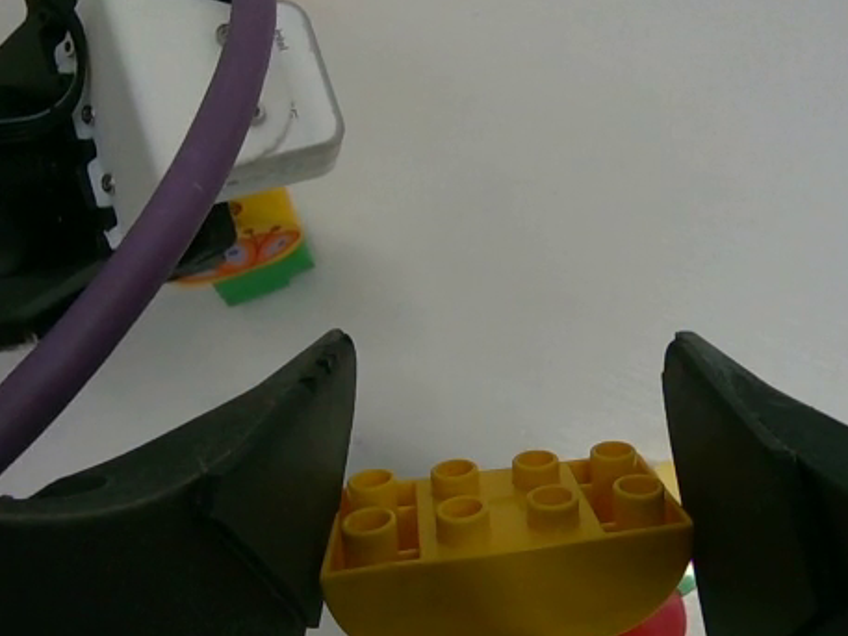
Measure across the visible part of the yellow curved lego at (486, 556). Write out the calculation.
Physical size ≈ 5.9 cm
Edges: (321, 579), (690, 529)
Apparent size = √((690 − 321)² + (579 − 529)²) = 372 px
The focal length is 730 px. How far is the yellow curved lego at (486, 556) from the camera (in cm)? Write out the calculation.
Depth = focal length × physical size / apparent size = 730 × 5.9 / 372 = 11.6 cm
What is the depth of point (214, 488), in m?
0.076
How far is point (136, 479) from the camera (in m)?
0.076
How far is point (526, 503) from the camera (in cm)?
12.0
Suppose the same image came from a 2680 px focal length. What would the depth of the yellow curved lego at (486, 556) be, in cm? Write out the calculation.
Depth = focal length × physical size / apparent size = 2680 × 5.9 / 372 = 42.5 cm
